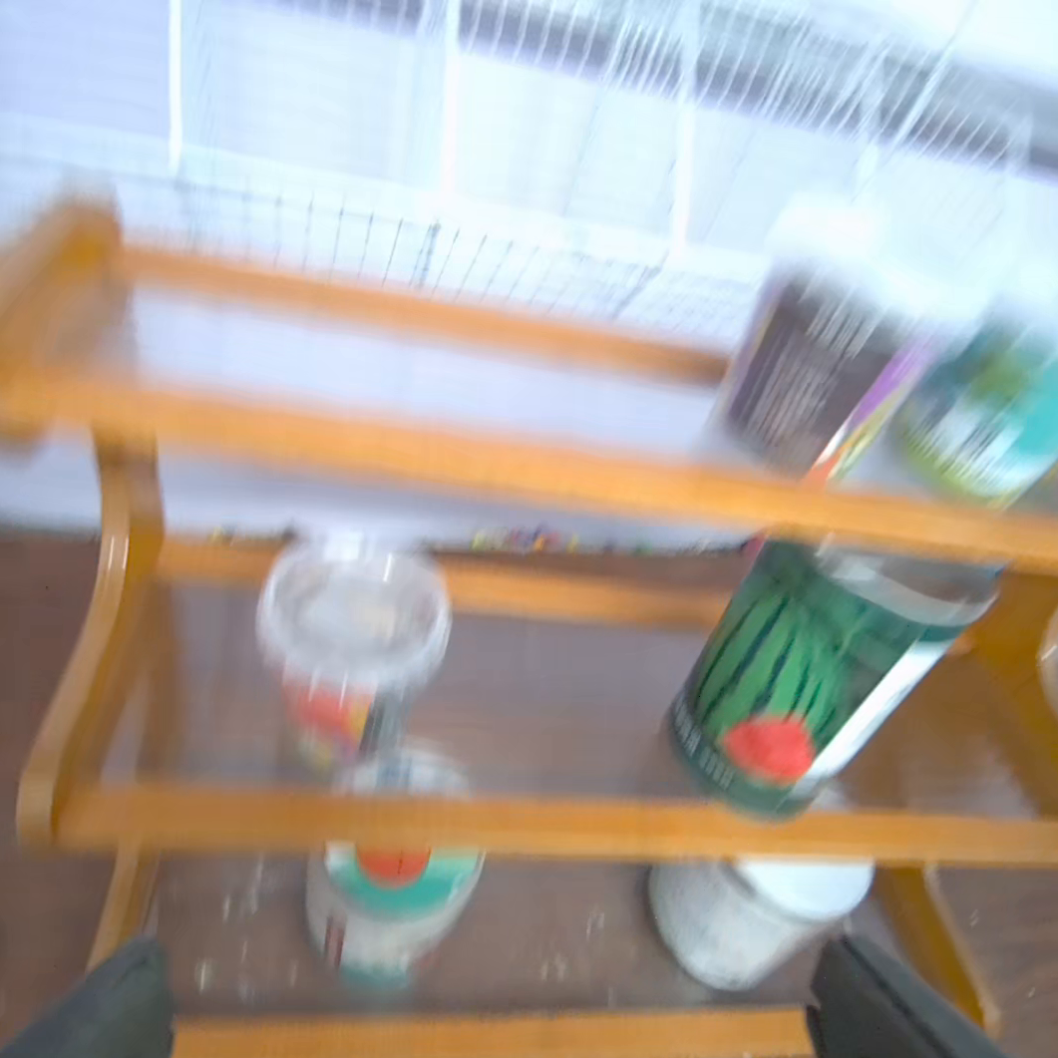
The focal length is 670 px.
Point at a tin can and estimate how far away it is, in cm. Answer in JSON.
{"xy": [839, 629], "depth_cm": 23.1}
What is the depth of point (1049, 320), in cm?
20.3
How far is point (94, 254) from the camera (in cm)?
23.0
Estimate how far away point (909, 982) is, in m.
0.079
